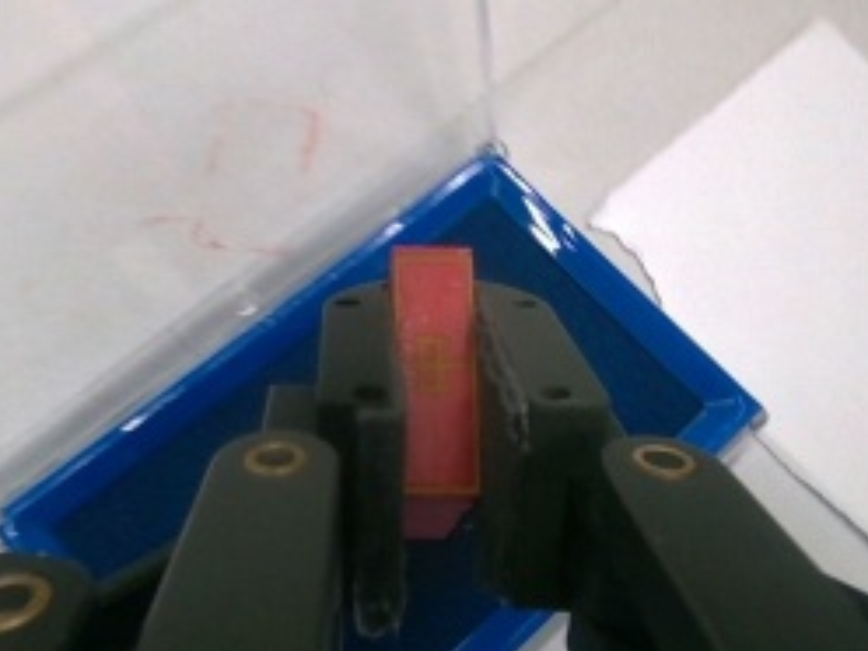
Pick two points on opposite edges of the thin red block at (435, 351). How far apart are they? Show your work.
Actual size ~ 4.4 cm
Edges: (430, 245), (446, 535)
Size in pixels = sqrt((446 - 430)**2 + (535 - 245)**2) = 290 px
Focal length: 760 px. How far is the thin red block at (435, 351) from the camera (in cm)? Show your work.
Depth = focal length * actual size / size in pixels = 760 * 4.4 / 290 = 11.5 cm
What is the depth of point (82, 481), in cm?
14.4
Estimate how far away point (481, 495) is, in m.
0.103
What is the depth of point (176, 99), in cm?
19.2
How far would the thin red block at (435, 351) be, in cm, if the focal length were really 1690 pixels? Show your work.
Depth = focal length * actual size / size in pixels = 1690 * 4.4 / 290 = 25.6 cm
